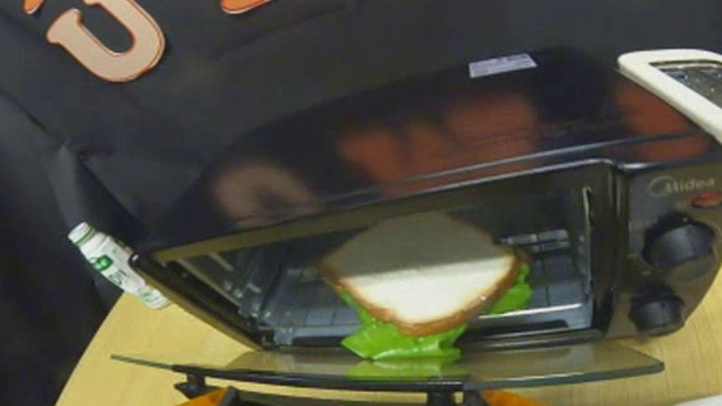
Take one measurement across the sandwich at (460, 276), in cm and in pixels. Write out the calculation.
Physical span ≈ 12.2 cm
Edges: (357, 310), (520, 257)
Apparent span = sqrt((520 - 357)^2 + (310 - 257)^2) = 171 px
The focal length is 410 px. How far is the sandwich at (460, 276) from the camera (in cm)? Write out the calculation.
Distance from the camera = focal length * physical span / apparent span = 410 * 12.2 / 171 = 29.3 cm
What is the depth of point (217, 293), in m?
0.33
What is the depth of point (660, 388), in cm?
22.0
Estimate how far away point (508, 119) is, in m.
0.21
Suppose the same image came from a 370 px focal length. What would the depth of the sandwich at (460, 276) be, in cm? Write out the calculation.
Distance from the camera = focal length * physical span / apparent span = 370 * 12.2 / 171 = 26.4 cm
